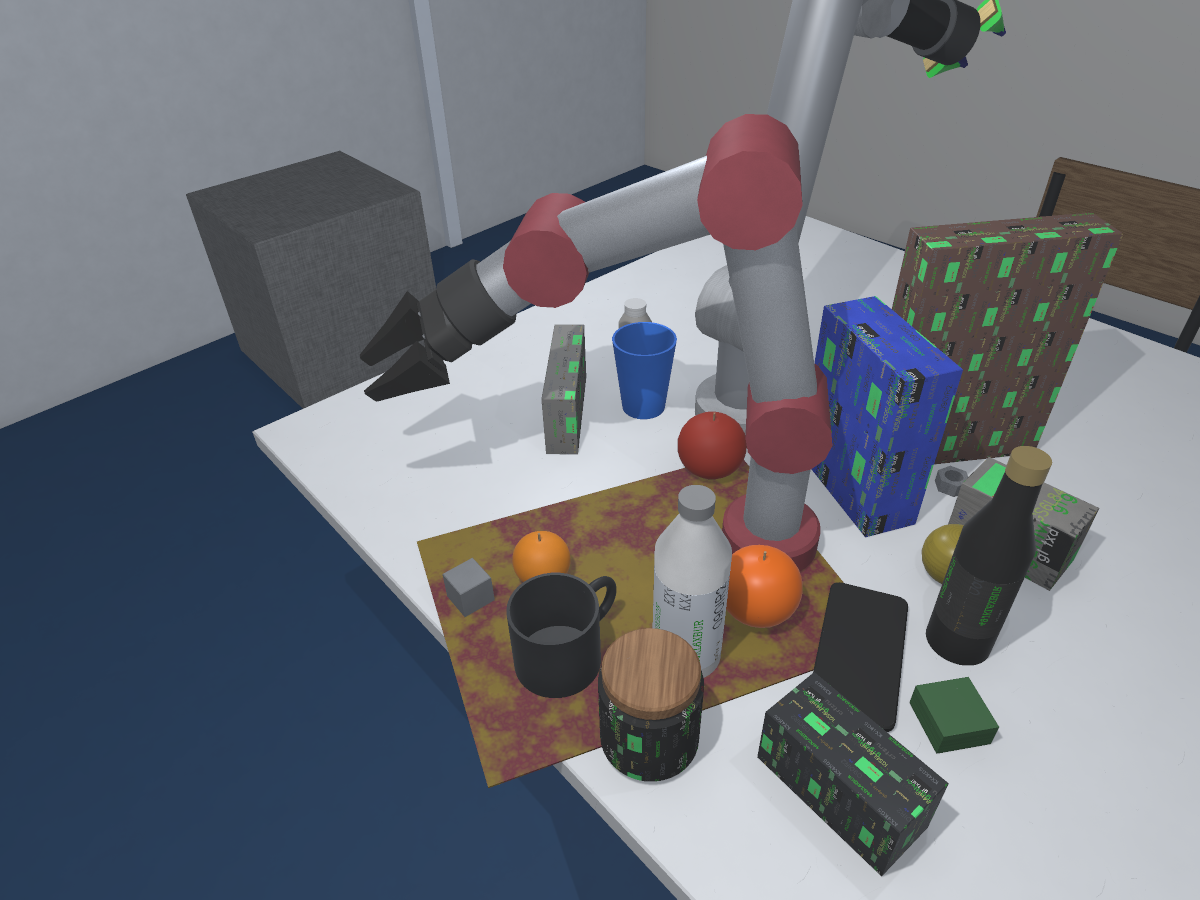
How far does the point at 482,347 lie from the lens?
1.230 meters

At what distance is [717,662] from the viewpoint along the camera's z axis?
77.4 centimetres

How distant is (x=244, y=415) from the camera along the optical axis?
264.5 cm

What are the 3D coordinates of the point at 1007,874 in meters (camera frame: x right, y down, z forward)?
(0.312, 0.325, 0.629)

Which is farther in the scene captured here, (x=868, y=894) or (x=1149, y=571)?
(x=1149, y=571)

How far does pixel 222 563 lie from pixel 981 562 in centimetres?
196.0

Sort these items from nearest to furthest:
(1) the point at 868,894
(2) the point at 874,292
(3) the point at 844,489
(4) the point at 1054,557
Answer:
(1) the point at 868,894, (4) the point at 1054,557, (3) the point at 844,489, (2) the point at 874,292

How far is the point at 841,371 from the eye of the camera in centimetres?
88.2

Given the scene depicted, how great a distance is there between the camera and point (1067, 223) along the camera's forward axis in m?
0.848

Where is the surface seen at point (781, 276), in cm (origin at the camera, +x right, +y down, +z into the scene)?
(14.8, -14.2, 67.2)

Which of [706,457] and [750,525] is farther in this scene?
[706,457]

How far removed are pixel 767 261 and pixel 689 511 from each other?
0.692ft

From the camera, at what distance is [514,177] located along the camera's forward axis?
3.677 meters

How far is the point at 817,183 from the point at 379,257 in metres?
2.014

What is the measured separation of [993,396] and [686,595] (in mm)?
489

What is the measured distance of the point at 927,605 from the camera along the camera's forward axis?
2.731 feet

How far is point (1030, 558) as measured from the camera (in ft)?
2.269
